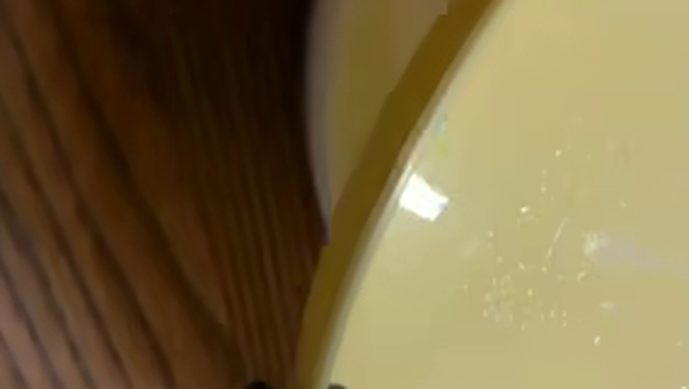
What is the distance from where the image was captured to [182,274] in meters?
0.169

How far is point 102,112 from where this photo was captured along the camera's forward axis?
0.485 feet

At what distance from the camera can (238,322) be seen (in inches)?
7.13

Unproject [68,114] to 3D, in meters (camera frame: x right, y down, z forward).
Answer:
(-0.052, -0.015, 0.145)

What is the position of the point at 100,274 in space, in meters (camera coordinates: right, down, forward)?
(-0.050, 0.016, 0.160)

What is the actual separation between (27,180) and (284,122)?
0.178 feet

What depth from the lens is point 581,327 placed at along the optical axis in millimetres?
115

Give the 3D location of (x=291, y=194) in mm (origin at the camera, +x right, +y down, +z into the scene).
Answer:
(-12, 0, 176)

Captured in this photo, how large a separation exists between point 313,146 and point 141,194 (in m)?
0.040

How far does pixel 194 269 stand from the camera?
0.559 ft

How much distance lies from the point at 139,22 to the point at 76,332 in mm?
65

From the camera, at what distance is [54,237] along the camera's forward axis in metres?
0.152

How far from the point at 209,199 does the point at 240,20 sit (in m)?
0.038

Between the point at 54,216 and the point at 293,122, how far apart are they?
0.176 feet

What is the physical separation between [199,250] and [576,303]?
0.085m

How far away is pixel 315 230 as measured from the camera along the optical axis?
0.184 m

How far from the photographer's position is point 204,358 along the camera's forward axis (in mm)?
180

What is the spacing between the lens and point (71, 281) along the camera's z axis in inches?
6.17
